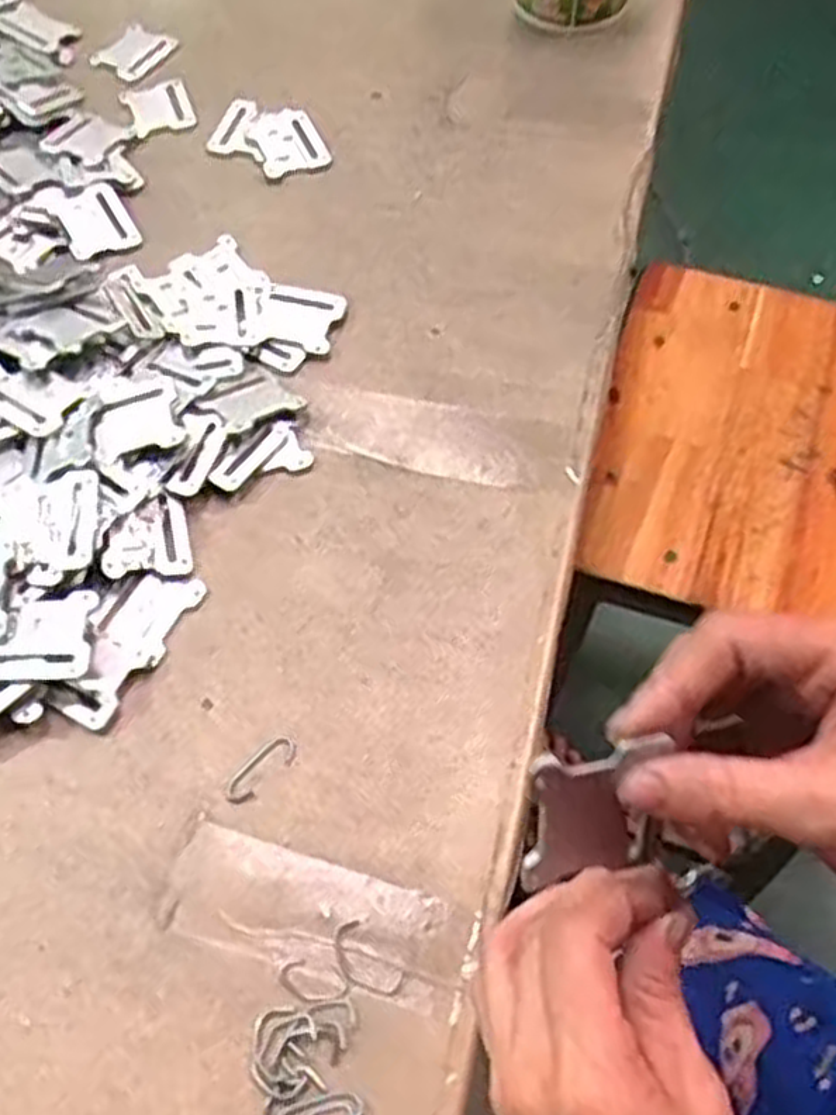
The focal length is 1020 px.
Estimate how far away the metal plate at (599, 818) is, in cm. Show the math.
Opposite edges: (666, 735), (526, 894)
Physical size ≈ 6.1 cm
Size in pixels = sqrt((666 - 526)^2 + (894 - 735)^2) = 212 px
Distance from the camera = focal length * physical size / size in pixels = 1020 * 6.1 / 212 = 29.3 cm
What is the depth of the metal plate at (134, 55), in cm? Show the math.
Opposite edges: (90, 64), (177, 40)
Physical size ≈ 6.3 cm
Size in pixels = sqrt((177 - 90)^2 + (64 - 40)^2) = 90 px
Distance from the camera = focal length * physical size / size in pixels = 1020 * 6.3 / 90 = 71.4 cm
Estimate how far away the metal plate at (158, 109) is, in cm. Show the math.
Opposite edges: (131, 121), (193, 104)
Physical size ≈ 4.3 cm
Size in pixels = sqrt((193 - 131)^2 + (121 - 104)^2) = 64 px
Distance from the camera = focal length * physical size / size in pixels = 1020 * 4.3 / 64 = 68.5 cm
